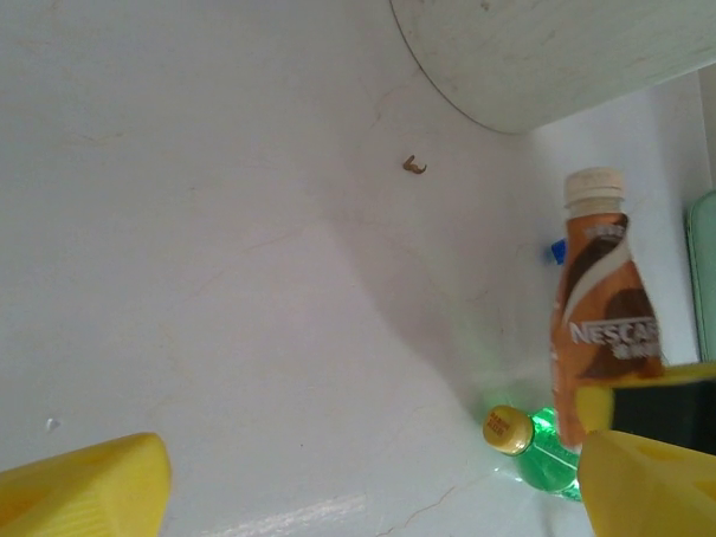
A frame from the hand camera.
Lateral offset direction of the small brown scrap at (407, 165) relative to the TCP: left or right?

Right.

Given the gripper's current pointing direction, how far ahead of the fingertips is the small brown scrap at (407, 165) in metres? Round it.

0.27 m.

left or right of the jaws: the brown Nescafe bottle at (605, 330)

Right.

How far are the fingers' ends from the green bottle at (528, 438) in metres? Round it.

0.26 m.

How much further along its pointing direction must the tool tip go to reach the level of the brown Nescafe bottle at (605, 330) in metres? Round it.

0.15 m.

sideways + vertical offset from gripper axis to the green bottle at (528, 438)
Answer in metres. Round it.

Right by 0.11 m; down by 0.16 m.

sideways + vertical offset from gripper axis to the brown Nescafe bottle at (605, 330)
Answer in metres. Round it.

Right by 0.13 m; down by 0.06 m.

